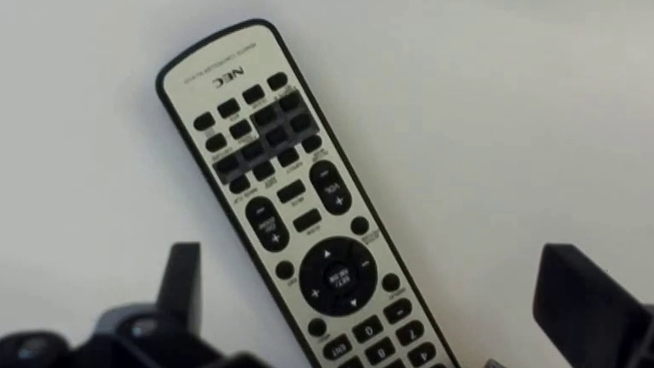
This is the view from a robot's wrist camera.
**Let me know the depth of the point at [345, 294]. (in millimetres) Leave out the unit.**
248

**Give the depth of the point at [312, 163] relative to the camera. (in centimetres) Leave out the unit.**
24.4

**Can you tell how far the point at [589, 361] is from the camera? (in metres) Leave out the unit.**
0.143

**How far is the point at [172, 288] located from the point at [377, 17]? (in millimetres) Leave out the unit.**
168

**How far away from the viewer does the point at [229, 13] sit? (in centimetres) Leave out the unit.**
25.0

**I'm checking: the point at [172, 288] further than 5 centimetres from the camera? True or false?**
True.

